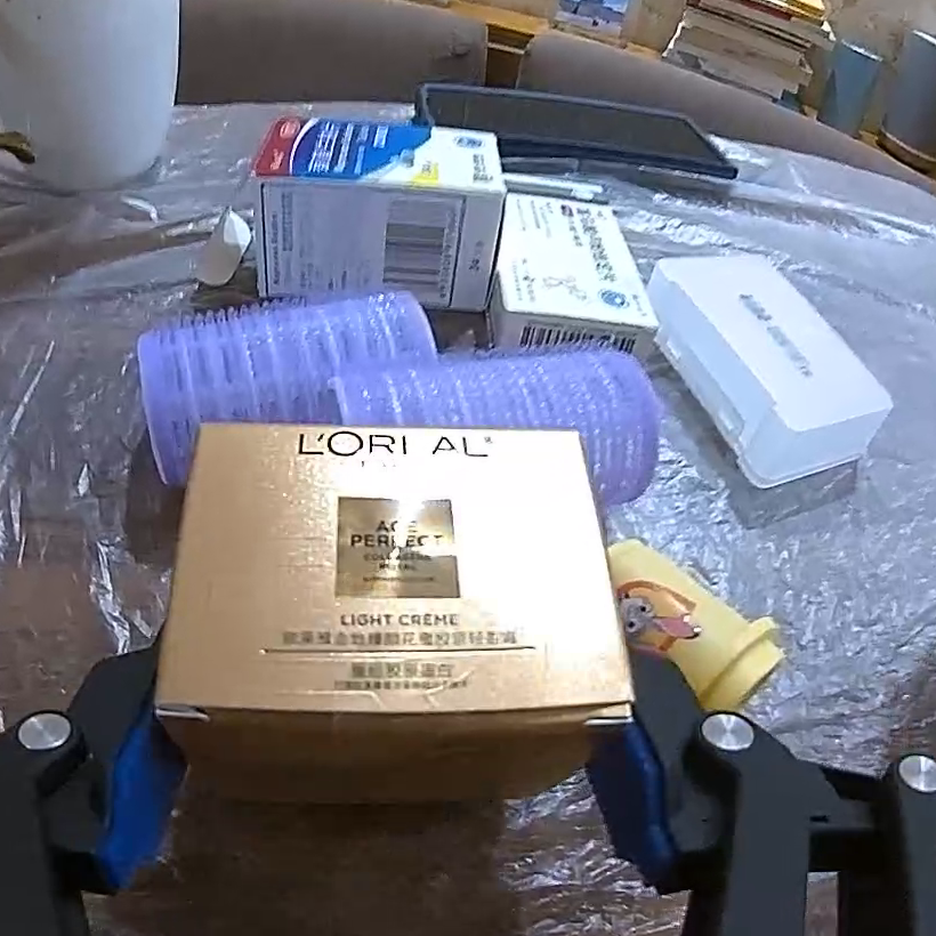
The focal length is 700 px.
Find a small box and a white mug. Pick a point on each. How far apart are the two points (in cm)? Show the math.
Small box: at (365, 208), depth ≈ 19.9 cm
White mug: at (74, 7), depth ≈ 20.0 cm
Gap across the image ≈ 13.6 cm
Depth gap = 20.0 - 19.9 = 0.1 cm
Total distance = sqrt(gap across the image^2 + depth gap^2) = sqrt(13.6^2 + 0.1^2) = 13.6 cm
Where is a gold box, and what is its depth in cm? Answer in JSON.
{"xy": [390, 620], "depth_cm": 7.9}
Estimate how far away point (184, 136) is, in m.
0.307
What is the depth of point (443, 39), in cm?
101.5
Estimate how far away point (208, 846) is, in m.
0.114
